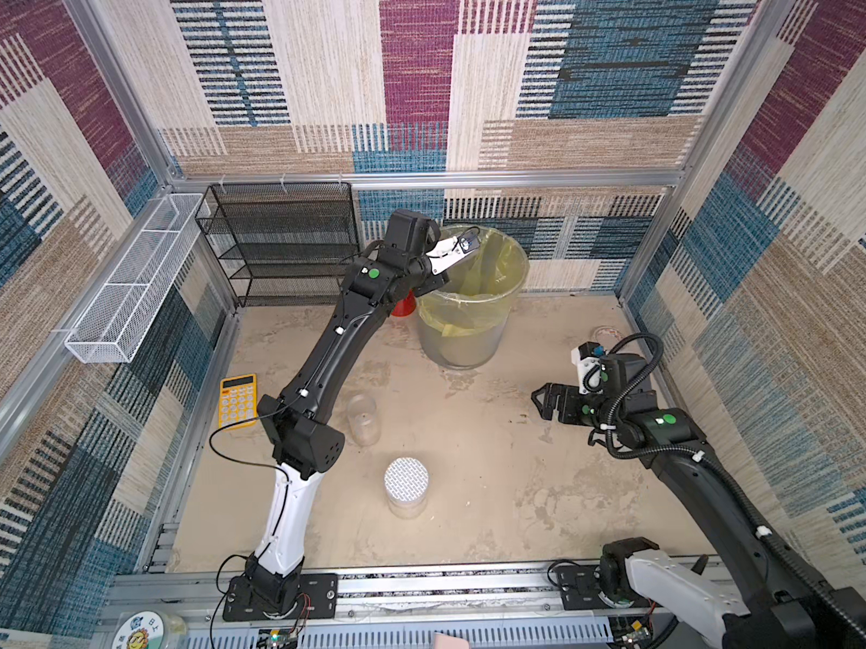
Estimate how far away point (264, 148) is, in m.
0.904
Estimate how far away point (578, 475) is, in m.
0.896
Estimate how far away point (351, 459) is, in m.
0.928
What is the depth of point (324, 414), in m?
0.542
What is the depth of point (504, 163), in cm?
95.2
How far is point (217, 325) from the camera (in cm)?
120.3
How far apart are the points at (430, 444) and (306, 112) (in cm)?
76.1
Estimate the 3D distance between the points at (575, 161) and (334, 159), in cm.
55.3
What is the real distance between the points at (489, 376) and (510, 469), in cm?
24.6
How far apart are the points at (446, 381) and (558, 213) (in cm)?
52.3
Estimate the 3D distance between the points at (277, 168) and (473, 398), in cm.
71.6
